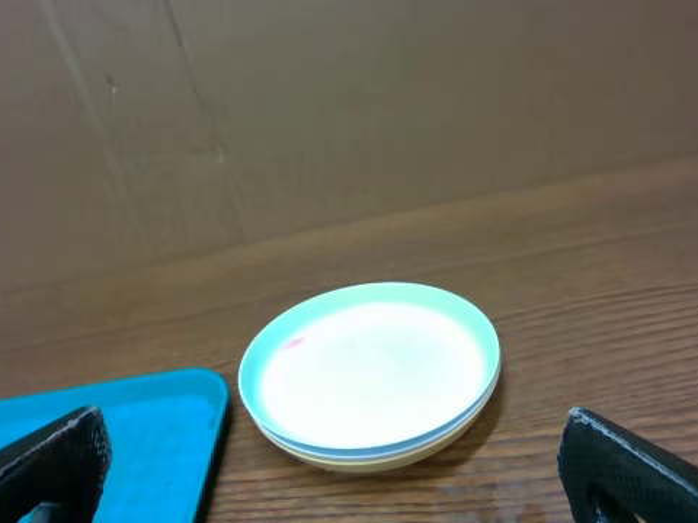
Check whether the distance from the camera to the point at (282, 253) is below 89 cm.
Yes
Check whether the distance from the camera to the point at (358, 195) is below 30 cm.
No
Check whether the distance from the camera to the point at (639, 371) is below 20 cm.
No
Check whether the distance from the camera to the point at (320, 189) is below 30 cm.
No
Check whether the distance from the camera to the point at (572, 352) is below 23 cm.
No
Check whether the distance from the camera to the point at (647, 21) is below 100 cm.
Yes
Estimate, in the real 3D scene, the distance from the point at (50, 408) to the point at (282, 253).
Roughly 29.2 cm
